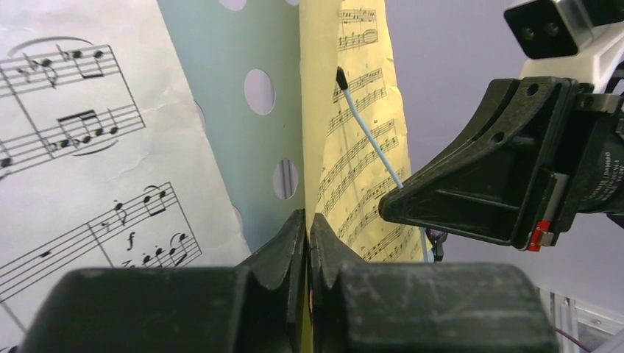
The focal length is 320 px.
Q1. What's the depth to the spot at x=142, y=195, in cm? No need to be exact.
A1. 9 cm

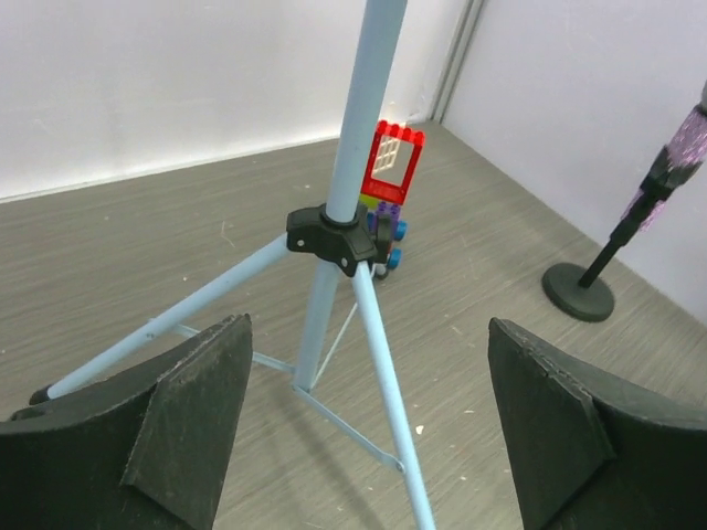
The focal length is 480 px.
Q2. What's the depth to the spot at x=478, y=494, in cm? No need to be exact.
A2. 45 cm

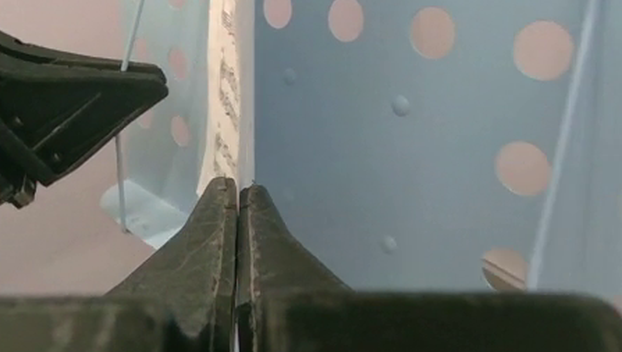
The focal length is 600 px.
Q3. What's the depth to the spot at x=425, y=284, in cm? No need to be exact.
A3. 27 cm

